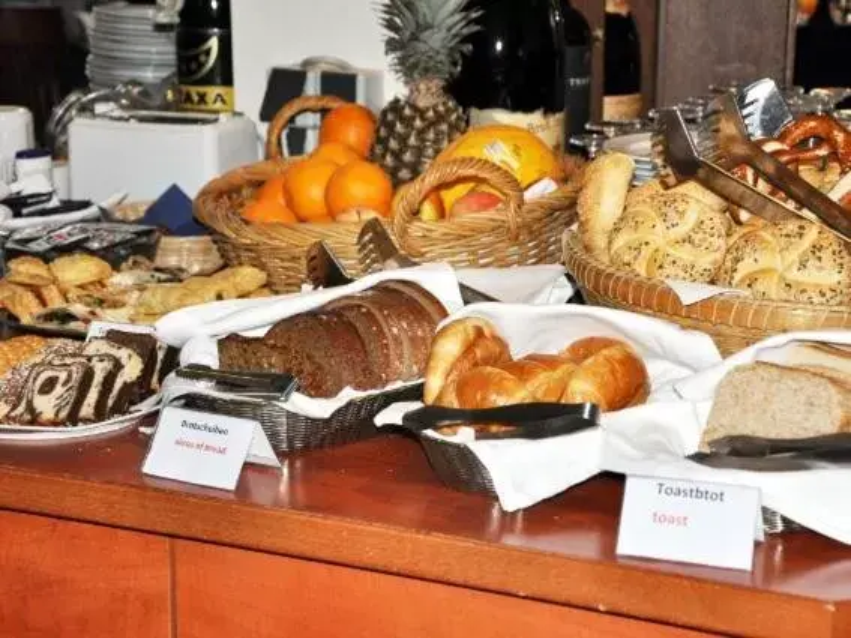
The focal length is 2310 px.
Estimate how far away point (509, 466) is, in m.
2.181
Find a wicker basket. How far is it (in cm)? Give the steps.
Pixel: (700, 315)
Opposite edges: (568, 267), (850, 328)
Span in pixels = √((850 − 568)² + (328 − 267)²) = 289 px
Physical span ≈ 29.8 cm
Depth = focal length × physical span ÷ span in pixels = 2310 × 29.8 ÷ 289 = 238.2 cm
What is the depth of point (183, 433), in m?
2.358
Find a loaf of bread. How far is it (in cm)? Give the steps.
Pixel: (345, 341)
Opposite edges: (219, 365), (445, 314)
Span in pixels = √((445 − 219)² + (365 − 314)²) = 232 px
Physical span ≈ 23.9 cm
Depth = focal length × physical span ÷ span in pixels = 2310 × 23.9 ÷ 232 = 238.0 cm
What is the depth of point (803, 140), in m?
2.628
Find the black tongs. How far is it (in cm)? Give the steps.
Pixel: (509, 418)
Opposite edges: (402, 421), (599, 419)
Span in pixels = √((599 − 402)² + (421 − 419)²) = 197 px
Physical span ≈ 18.5 cm
Depth = focal length × physical span ÷ span in pixels = 2310 × 18.5 ÷ 197 = 216.9 cm
